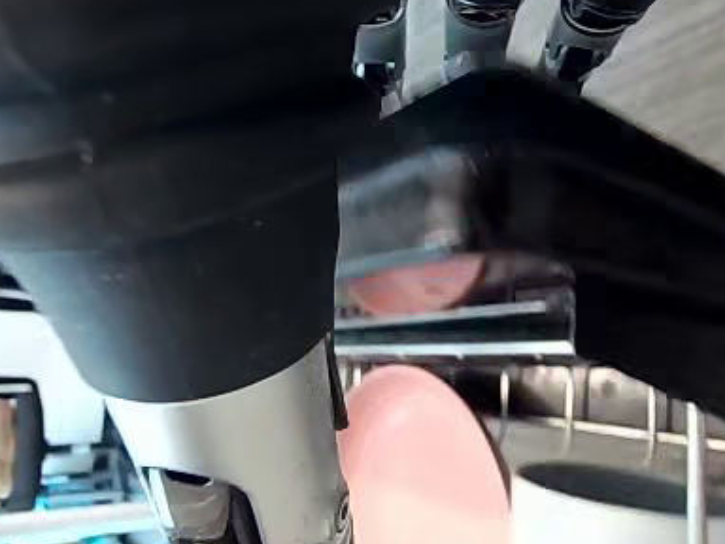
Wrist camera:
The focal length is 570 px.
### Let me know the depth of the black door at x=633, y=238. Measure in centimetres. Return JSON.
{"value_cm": 11.3}

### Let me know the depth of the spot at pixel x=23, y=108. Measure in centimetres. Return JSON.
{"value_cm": 5.5}

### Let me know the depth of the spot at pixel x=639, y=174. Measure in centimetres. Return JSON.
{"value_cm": 11.0}

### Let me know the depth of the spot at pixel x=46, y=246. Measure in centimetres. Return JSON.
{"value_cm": 6.3}

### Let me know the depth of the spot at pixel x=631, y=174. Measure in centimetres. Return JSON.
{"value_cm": 10.9}

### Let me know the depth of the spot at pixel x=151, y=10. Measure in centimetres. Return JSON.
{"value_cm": 5.2}

